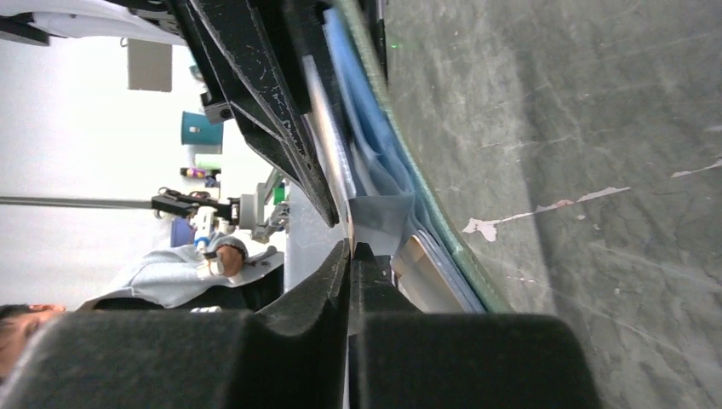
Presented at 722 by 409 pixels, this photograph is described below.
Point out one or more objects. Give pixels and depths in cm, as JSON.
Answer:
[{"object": "holder", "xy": [368, 119], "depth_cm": 14.4}]

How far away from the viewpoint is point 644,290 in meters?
0.148

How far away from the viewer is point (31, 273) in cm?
233.1

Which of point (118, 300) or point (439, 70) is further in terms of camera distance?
point (118, 300)

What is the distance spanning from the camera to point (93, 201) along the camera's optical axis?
97.32 inches

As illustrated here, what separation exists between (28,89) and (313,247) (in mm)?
2931

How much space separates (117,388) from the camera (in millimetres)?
29

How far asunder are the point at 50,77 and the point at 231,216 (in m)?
2.374

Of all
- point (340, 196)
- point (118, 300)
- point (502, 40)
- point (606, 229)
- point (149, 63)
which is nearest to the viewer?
point (340, 196)

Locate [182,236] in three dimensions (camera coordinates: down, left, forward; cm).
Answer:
(22.5, 123.6, 245.8)

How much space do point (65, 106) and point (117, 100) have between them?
31.0 cm

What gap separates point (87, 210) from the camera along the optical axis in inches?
96.94

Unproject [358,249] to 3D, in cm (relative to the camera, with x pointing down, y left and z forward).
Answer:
(1.6, 0.3, 13.0)

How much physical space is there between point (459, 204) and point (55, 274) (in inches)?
118.04

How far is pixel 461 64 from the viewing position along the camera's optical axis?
0.271 metres

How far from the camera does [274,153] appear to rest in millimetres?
182

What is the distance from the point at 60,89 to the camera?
2480 mm

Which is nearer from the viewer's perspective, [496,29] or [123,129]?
[496,29]
